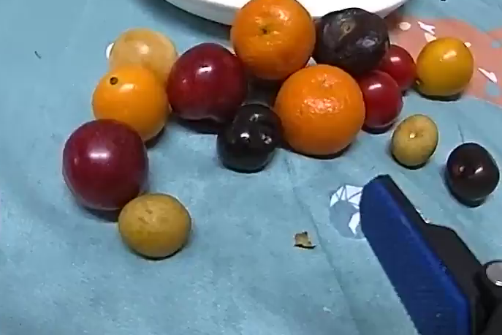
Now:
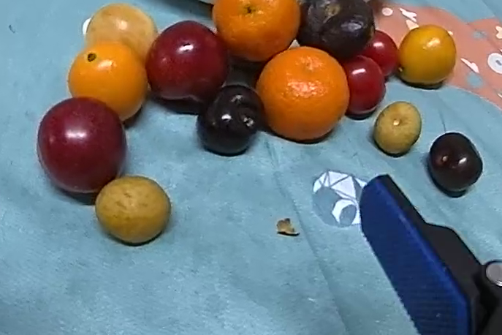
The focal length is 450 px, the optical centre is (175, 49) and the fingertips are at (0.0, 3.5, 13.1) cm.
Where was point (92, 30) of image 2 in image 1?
[115, 54]
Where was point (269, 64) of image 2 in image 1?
[287, 82]
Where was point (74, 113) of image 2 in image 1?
[97, 134]
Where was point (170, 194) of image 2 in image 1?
[191, 210]
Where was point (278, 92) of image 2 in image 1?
[294, 109]
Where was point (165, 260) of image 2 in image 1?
[185, 272]
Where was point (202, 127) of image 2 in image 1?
[222, 146]
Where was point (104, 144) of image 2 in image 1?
[126, 163]
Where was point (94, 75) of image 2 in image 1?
[117, 98]
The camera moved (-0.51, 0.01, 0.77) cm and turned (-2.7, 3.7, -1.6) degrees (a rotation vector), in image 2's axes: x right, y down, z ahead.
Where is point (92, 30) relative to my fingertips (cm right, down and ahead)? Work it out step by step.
Same point in image 1: (115, 54)
Lens distortion: small
With the camera's turn undone = (115, 54) rotated by (2.7, -3.7, 1.6) degrees = (85, 31)
Disparity in x = 85 - 92 = -7 px, too small to triangulate
Estimated depth: about 23.4 cm
Right of the camera = (x - centre x) * depth / focal length = (92 - 175) * 23.4 / 450 = -4.3 cm
Down from the camera = (y - centre y) * depth / focal length = (30 - 49) * 23.4 / 450 = -1.0 cm
From the fingertips = (right, down, depth) - fingertips = (-4.3, -1.0, 23.4) - (0.0, 3.5, 13.1) = (-4.3, -4.5, 10.3) cm
Would closing now pinch that exact spot? no
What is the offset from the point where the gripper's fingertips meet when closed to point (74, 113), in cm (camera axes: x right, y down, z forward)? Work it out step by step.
Same point in image 1: (97, 134)
Lens distortion: too large to triangulate
Estimated depth: about 17.2 cm
Right of the camera = (x - centre x) * depth / focal length = (74 - 175) * 17.2 / 450 = -3.9 cm
Down from the camera = (y - centre y) * depth / focal length = (113 - 49) * 17.2 / 450 = 2.4 cm
From the fingertips = (right, down, depth) - fingertips = (-3.9, 2.4, 17.2) - (0.0, 3.5, 13.1) = (-3.9, -1.1, 4.1) cm
Would closing now pinch that exact spot? no
